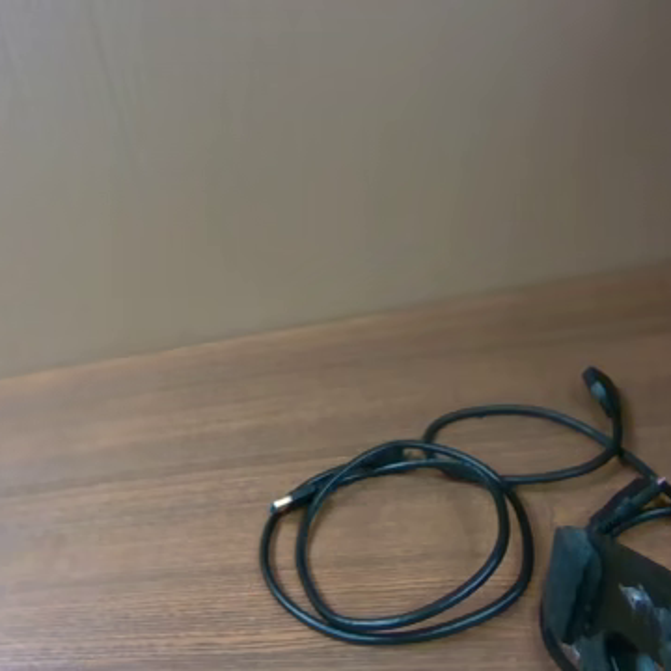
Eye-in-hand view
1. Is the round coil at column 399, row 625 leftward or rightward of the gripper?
It's right for the round coil at column 399, row 625.
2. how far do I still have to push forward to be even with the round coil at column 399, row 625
135 mm more.
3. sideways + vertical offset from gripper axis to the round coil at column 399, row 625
The gripper should go 61 mm right and 178 mm down.
